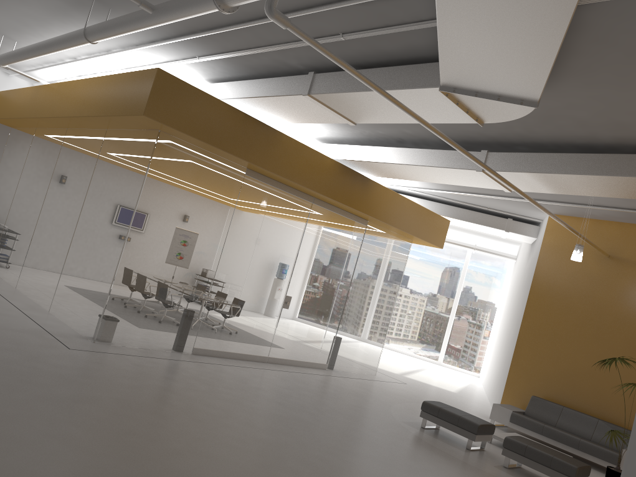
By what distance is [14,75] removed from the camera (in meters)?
13.1

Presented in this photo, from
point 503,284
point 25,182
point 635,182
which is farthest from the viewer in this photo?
point 503,284

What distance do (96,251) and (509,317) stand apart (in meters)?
10.5

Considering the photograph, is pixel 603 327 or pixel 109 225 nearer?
pixel 109 225

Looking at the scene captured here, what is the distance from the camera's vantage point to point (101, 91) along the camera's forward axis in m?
8.78

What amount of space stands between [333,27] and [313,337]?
676cm

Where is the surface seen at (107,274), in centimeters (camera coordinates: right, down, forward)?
(-315, 54, 826)

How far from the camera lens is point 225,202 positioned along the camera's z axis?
9.27 meters

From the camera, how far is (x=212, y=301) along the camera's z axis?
30.9ft

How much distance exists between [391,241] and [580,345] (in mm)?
4370

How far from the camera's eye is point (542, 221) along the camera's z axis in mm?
12714

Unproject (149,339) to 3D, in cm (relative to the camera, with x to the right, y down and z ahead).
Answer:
(-264, 159, 867)

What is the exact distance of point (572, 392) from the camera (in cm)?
1070

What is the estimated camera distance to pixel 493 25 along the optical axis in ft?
14.3

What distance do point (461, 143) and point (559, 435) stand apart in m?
5.39

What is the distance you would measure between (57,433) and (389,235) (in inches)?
350

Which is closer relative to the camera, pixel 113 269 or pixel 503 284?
pixel 113 269

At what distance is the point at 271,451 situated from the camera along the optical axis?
5597 millimetres

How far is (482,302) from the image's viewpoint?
19.7 meters

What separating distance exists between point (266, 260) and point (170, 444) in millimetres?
5305

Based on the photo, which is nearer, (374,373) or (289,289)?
(289,289)

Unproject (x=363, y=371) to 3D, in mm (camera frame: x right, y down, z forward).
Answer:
(1033, 3019, 12539)

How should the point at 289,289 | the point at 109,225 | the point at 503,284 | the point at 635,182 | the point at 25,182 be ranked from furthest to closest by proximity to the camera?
the point at 503,284 > the point at 25,182 > the point at 289,289 > the point at 109,225 > the point at 635,182
